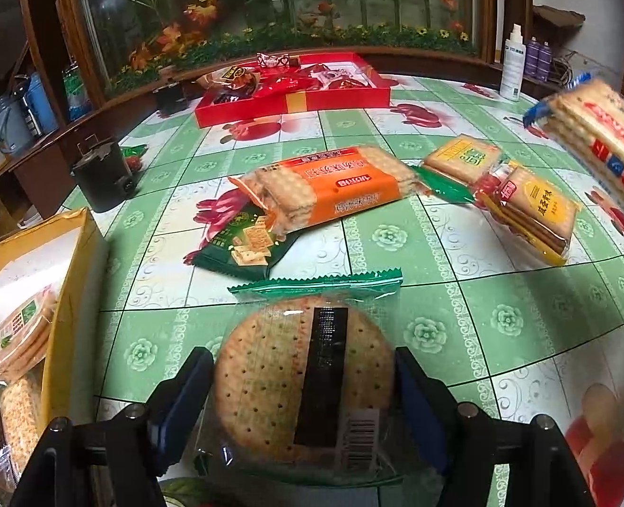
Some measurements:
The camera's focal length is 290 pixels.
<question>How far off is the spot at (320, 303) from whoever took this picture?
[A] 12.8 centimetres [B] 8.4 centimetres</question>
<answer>A</answer>
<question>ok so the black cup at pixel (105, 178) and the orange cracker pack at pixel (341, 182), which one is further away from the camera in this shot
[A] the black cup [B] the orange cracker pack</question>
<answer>A</answer>
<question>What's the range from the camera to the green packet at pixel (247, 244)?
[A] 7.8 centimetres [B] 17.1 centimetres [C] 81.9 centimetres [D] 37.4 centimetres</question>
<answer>B</answer>
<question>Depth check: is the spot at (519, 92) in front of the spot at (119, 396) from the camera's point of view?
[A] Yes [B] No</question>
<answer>B</answer>
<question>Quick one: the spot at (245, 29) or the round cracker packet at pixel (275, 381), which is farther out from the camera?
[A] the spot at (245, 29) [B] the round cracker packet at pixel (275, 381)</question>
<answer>A</answer>
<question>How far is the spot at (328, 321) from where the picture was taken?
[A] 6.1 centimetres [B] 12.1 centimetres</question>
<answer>B</answer>
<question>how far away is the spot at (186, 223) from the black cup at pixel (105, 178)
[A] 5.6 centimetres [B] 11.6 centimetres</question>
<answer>B</answer>
